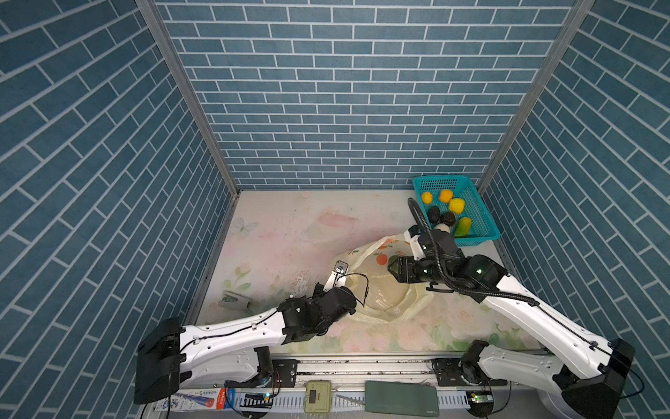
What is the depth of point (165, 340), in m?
0.473
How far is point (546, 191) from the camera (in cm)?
85.8
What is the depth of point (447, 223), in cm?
106.6
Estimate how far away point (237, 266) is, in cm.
98.2
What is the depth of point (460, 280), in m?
0.506
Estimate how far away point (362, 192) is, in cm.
124.5
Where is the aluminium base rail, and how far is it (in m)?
(347, 374), 0.768 m
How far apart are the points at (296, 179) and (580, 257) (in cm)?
107.8
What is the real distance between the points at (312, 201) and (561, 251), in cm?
94.1
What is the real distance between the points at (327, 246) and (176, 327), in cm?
65.0
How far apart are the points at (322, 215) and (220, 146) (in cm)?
52.1
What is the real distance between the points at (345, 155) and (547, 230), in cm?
78.9
